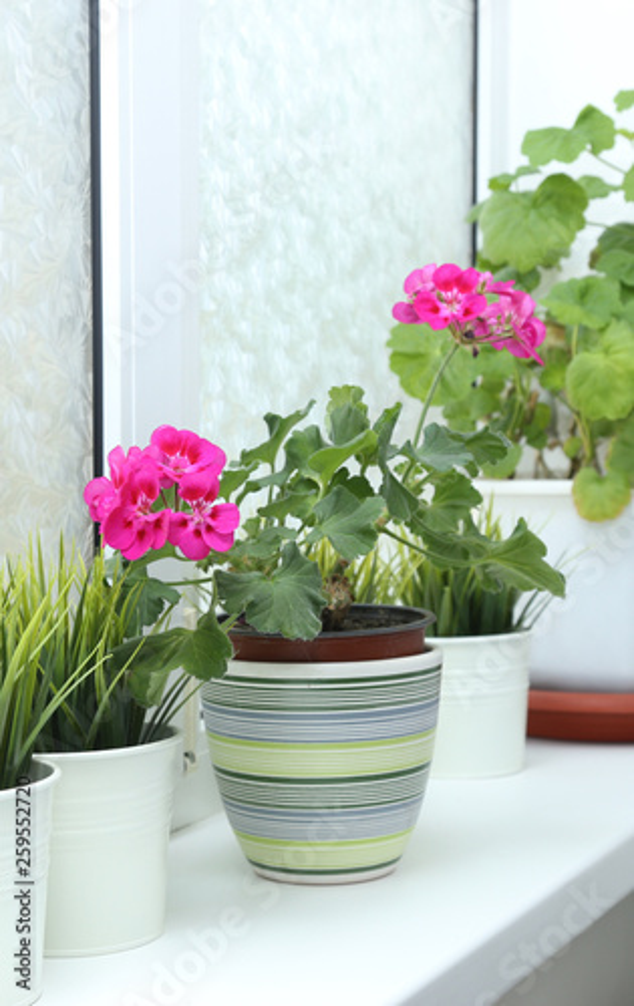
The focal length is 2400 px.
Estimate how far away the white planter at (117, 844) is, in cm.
136.5
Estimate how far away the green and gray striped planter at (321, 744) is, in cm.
146.9
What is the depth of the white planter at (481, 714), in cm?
175.5
